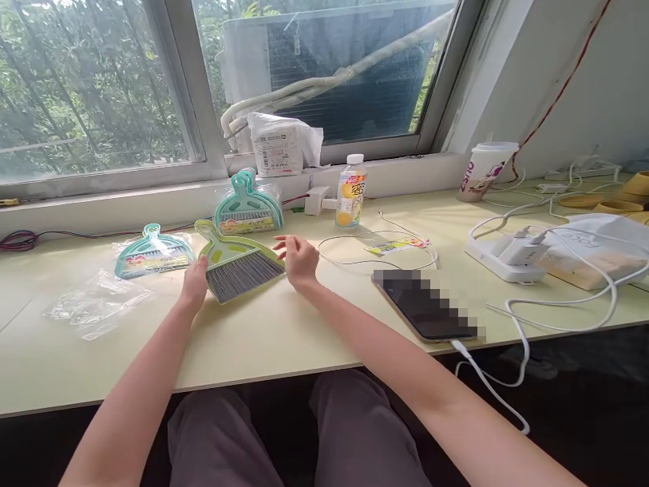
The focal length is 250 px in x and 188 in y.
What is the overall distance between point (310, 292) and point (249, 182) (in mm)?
387

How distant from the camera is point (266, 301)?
0.41 meters

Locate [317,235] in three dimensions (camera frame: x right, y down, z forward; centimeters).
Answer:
(-2.0, -2.6, 64.8)

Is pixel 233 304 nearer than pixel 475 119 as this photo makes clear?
Yes

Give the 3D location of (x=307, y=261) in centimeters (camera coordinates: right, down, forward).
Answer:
(-2.7, 3.8, 41.0)

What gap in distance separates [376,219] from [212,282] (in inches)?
19.88

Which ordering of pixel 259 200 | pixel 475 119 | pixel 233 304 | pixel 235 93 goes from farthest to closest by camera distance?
pixel 475 119 > pixel 235 93 > pixel 259 200 > pixel 233 304

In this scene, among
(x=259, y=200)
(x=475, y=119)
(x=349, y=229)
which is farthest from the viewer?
(x=475, y=119)

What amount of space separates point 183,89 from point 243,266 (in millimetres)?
605

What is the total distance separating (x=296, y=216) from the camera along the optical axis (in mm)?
757

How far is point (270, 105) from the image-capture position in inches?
30.13

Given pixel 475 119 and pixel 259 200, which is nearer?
pixel 259 200

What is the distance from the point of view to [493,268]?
0.55 m

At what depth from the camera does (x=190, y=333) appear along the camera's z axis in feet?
1.03

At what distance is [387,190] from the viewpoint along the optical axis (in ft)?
3.01

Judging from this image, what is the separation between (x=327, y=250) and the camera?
0.58m

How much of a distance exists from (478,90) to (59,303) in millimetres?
1180

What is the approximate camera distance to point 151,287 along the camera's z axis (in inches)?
16.07

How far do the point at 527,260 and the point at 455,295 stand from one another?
0.452ft

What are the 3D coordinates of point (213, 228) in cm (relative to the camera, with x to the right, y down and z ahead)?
(-21.1, -4.0, 45.7)

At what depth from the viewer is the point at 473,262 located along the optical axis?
57.1 cm

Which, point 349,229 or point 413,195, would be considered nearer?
point 349,229

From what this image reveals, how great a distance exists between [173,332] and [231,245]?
22.3 cm
